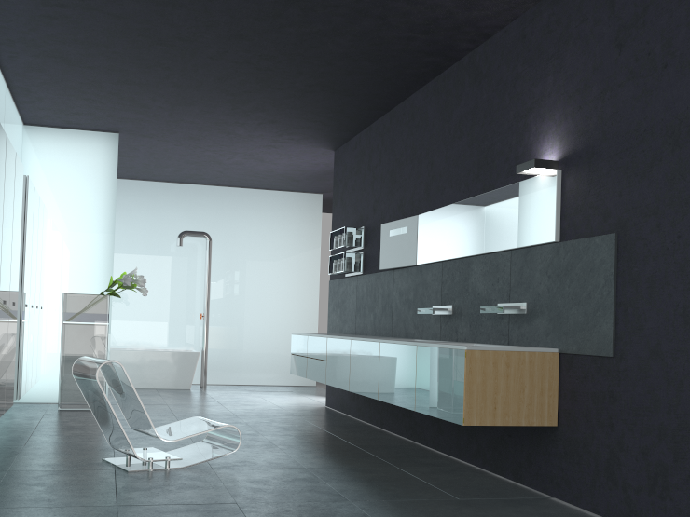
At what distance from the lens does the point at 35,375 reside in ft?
32.2

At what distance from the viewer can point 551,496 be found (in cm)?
600

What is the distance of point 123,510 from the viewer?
503 centimetres

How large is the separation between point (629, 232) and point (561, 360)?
45.1 inches

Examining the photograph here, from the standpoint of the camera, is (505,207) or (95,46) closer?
(505,207)

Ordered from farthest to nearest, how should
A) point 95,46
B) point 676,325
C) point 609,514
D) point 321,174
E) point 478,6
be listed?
point 321,174 → point 95,46 → point 478,6 → point 609,514 → point 676,325

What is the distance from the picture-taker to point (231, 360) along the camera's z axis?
15.6 meters

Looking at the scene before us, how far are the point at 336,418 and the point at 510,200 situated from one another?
4732 millimetres

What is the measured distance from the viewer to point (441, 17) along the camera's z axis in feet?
23.0

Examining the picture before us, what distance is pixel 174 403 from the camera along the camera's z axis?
11647 millimetres

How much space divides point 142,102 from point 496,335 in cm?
536

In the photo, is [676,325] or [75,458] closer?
[676,325]

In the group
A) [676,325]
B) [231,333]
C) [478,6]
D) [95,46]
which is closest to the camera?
[676,325]

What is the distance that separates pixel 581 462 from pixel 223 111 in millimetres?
6411

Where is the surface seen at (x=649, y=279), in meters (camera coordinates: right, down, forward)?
(1.85, 0.13, 5.10)

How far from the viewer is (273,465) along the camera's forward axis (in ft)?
22.5

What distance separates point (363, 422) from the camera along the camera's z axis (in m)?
10.2

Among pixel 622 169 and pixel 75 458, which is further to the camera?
pixel 75 458

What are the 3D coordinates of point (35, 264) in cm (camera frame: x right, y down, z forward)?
(-350, 6, 925)

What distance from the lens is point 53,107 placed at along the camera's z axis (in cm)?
1027

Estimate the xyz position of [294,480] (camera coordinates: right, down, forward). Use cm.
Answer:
(-39, 170, 624)

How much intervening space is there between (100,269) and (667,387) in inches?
329

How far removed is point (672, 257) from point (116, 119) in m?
7.88
